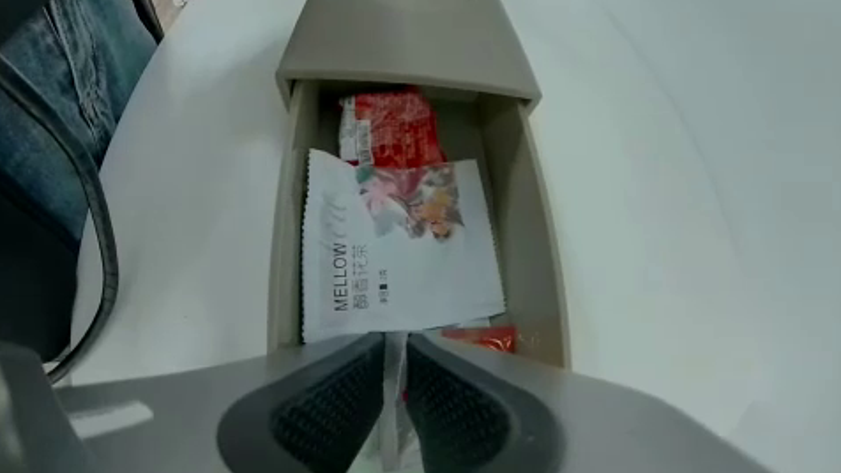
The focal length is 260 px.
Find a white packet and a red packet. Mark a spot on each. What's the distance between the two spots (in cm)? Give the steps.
White packet: at (398, 251), depth ≈ 11.8 cm
Red packet: at (391, 129), depth ≈ 14.4 cm
Difference in the image plane ≈ 6.3 cm
Depth difference = 14.4 − 11.8 = 2.6 cm
Distance = √(difference in the image plane² + depth difference²) = √(6.3² + 2.6²) = 6.8 cm
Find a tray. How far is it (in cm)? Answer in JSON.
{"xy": [410, 23], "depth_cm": 11.8}
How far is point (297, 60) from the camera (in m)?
0.099
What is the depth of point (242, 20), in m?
0.206
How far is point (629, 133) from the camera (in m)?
0.207
